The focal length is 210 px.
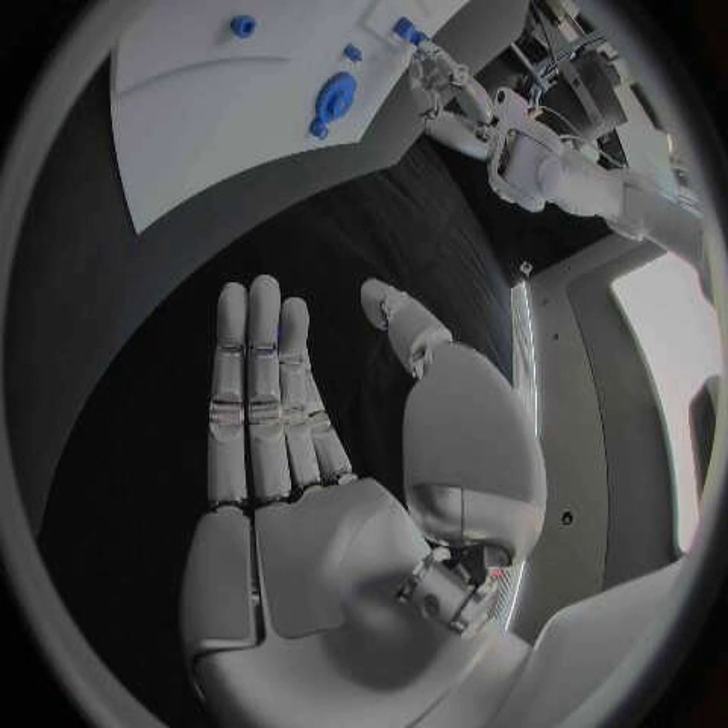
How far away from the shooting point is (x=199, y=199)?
0.492 feet

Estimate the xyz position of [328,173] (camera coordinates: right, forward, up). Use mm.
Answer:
(-63, 354, 318)

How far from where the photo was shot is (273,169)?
21.7 centimetres

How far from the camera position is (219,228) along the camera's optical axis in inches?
8.42

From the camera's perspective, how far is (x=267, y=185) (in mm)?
237

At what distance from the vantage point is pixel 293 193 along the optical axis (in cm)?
31.5

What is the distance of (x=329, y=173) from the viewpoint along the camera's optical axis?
1.176 ft

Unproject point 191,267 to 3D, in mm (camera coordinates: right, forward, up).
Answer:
(-228, 213, 106)

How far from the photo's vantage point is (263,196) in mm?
248

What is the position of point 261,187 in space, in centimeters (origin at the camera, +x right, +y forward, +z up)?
(-13.6, 22.8, 19.9)

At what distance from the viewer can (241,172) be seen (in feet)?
0.572

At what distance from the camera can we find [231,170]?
158 mm
